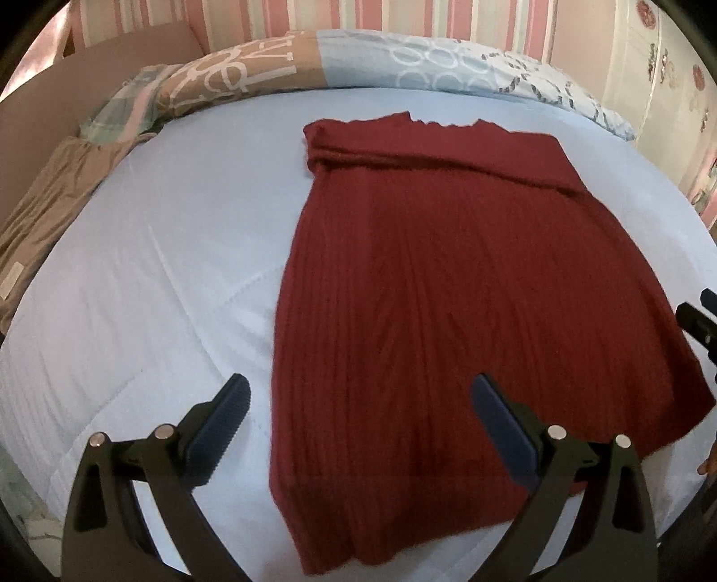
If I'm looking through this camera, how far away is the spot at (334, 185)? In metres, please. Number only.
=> 0.282
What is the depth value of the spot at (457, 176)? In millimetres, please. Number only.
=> 288
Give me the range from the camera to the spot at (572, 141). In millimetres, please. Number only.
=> 453
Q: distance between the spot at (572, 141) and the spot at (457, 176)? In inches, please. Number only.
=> 20.1
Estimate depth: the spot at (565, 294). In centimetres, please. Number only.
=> 19.0
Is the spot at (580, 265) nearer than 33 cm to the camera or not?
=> Yes.
